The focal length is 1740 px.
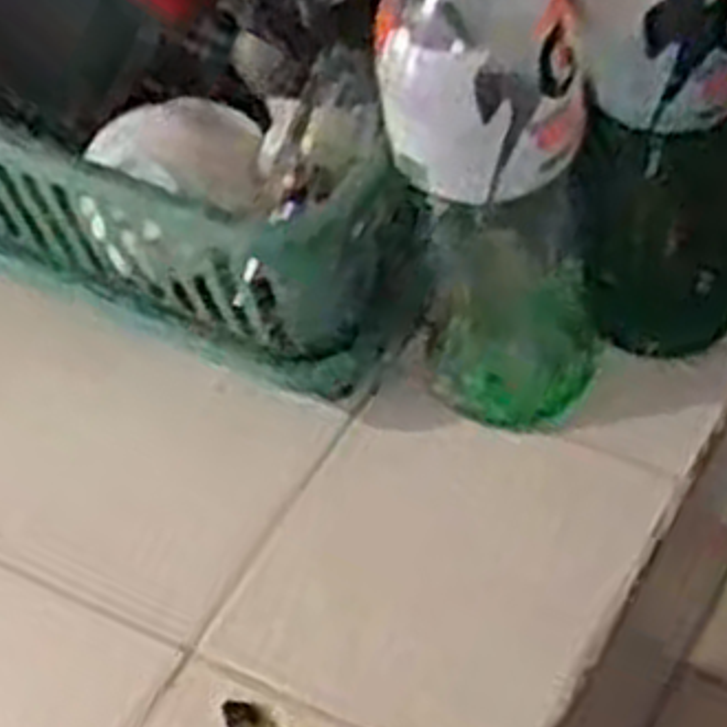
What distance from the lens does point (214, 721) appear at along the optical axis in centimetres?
83.9

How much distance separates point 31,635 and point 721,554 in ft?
1.456

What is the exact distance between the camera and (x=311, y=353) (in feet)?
2.965

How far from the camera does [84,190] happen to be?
861mm

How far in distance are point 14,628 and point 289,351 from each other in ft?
0.647

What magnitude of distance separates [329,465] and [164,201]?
161mm

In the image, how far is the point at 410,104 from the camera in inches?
30.45

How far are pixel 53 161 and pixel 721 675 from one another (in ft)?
1.645

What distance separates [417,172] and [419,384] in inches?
5.80

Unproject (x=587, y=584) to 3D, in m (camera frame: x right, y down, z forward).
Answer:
(0.113, 0.112, 0.871)

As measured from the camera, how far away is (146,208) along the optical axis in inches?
33.63

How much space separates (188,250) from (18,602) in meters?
0.198

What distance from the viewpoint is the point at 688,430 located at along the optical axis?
2.981ft

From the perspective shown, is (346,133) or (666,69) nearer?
(666,69)

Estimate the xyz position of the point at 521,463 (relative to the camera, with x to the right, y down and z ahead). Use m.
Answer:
(0.082, 0.052, 0.902)

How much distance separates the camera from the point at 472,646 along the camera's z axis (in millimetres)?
859

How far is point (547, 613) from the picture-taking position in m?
0.864

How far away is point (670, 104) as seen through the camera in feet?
2.618

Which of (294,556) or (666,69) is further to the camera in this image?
(294,556)

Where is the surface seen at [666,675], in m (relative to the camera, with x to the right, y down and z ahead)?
(0.186, 0.191, 1.046)
